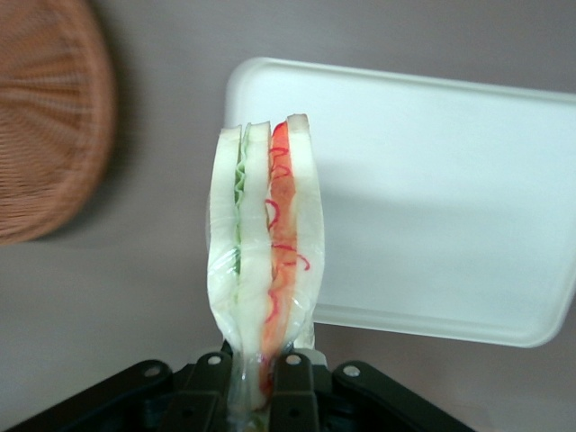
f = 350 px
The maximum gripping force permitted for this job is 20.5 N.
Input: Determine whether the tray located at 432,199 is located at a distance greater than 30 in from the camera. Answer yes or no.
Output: no
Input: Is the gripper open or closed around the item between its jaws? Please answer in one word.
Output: Closed
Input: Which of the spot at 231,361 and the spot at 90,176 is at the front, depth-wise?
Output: the spot at 231,361
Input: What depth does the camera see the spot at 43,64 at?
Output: approximately 12.6 in
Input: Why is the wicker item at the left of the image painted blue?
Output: The wicker item is not blue; it is brown.
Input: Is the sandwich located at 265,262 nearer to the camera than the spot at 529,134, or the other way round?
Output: the sandwich located at 265,262
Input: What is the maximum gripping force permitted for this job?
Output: The maximum permitted gripping force is 20.5 N.
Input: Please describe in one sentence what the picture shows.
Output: A black gripper holds a plastic-wrapped sandwich above a grey surface, with a white tray on the right and part of a round brown wicker item at the upper left.
